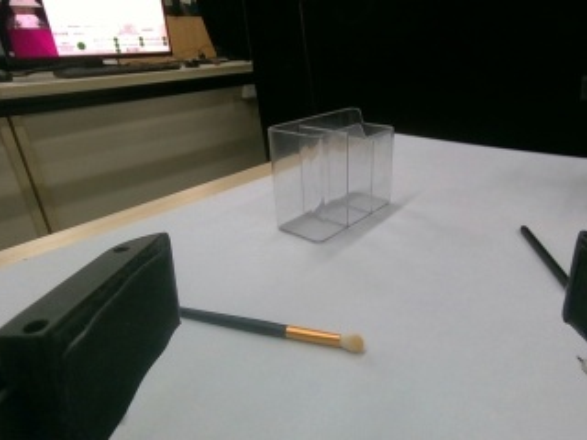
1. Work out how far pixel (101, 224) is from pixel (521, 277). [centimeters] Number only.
44.9
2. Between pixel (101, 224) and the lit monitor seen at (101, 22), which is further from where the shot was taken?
lit monitor seen at (101, 22)
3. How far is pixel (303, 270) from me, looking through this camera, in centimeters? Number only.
33.0
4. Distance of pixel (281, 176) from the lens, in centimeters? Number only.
37.1
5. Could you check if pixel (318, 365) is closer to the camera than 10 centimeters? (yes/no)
No.
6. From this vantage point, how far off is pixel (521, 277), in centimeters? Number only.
29.3
